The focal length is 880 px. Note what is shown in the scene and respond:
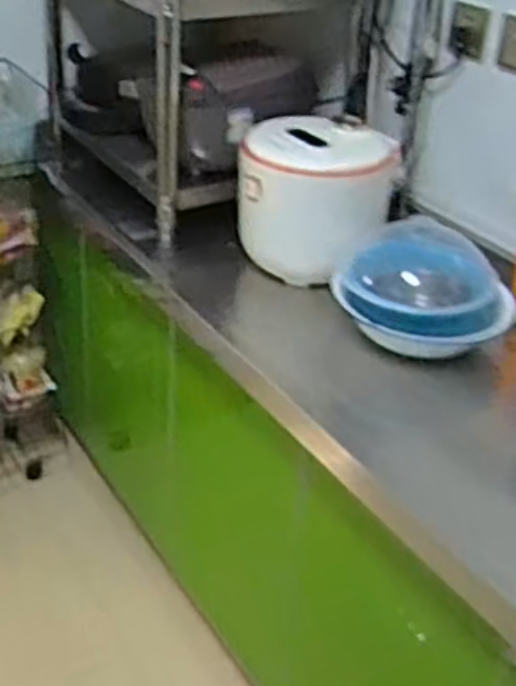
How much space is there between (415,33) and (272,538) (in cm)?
90.9

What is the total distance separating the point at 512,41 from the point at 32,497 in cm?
151.3

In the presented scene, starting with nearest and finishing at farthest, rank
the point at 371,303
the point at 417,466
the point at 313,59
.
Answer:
the point at 371,303, the point at 417,466, the point at 313,59

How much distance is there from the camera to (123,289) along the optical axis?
1875mm

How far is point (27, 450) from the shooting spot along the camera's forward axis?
2.184 meters

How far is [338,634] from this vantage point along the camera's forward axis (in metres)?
1.400

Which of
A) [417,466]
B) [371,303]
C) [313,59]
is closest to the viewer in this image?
[371,303]

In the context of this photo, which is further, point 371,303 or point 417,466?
point 417,466

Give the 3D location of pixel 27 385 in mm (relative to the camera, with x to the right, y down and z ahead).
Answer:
(-514, 89, 1998)

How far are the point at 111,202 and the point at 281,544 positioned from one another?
2.704 ft

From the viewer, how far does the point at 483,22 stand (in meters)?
1.419

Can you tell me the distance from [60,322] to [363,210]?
82.6 centimetres

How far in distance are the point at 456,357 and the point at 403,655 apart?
431mm

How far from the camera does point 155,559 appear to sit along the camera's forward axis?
2.098 m

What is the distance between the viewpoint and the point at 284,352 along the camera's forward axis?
1522mm

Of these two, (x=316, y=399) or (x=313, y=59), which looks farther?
(x=313, y=59)

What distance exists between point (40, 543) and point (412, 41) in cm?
144.7

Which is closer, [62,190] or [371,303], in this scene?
[371,303]

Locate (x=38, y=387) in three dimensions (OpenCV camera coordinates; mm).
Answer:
(-491, 93, 2006)

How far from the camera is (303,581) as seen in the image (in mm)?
1456

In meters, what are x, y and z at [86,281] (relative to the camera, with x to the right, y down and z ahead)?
(-0.367, -0.136, 1.883)

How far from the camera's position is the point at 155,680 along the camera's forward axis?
72.75 inches

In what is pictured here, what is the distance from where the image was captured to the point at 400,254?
1.368m
